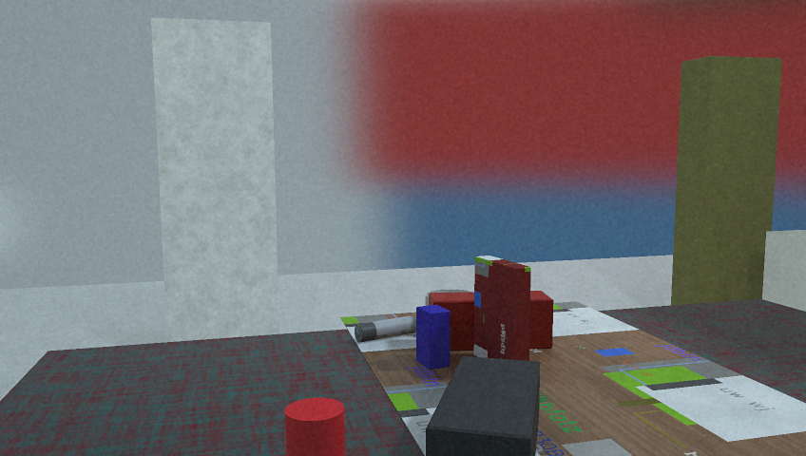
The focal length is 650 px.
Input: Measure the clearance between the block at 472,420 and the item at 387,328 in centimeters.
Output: approximately 18.9 centimetres
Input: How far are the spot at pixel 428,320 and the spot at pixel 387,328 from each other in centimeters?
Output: approximately 10.3 centimetres
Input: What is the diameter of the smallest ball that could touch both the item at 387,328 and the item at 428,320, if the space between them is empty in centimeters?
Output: approximately 7.3 centimetres
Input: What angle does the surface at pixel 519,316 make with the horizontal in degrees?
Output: approximately 90 deg
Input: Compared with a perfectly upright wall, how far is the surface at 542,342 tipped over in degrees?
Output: approximately 1 deg
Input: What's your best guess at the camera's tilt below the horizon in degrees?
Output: approximately 7 deg
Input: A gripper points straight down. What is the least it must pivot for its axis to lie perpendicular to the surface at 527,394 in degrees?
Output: approximately 0 deg
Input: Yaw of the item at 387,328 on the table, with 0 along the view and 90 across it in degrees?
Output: approximately 59 deg
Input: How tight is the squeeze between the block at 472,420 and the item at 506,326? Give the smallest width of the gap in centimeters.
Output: approximately 8.3 centimetres
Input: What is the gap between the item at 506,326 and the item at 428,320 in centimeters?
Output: approximately 3.5 centimetres
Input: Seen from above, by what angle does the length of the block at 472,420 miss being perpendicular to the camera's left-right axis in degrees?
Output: approximately 14 deg
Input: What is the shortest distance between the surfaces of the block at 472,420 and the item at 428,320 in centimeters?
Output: approximately 9.5 centimetres
